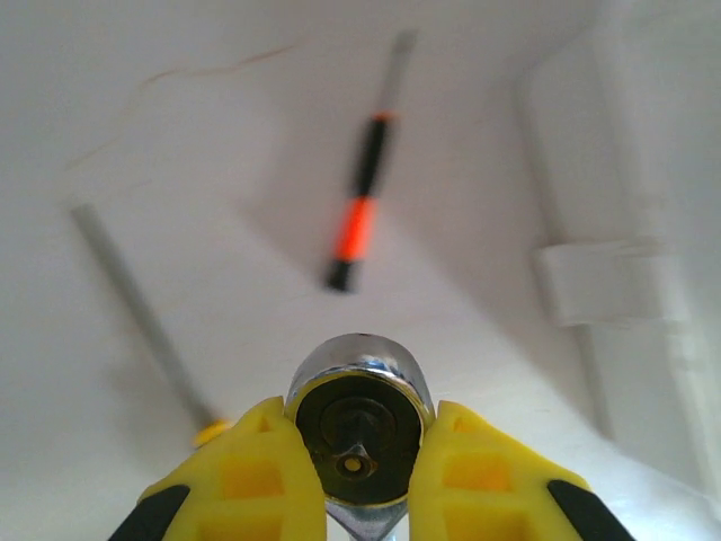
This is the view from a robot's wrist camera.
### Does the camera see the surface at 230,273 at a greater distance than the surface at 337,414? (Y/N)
Y

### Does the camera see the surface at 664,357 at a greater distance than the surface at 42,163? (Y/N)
Y

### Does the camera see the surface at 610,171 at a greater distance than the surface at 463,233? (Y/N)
N

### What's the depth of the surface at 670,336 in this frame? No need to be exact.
about 8 inches

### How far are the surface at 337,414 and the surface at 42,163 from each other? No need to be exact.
about 7 inches

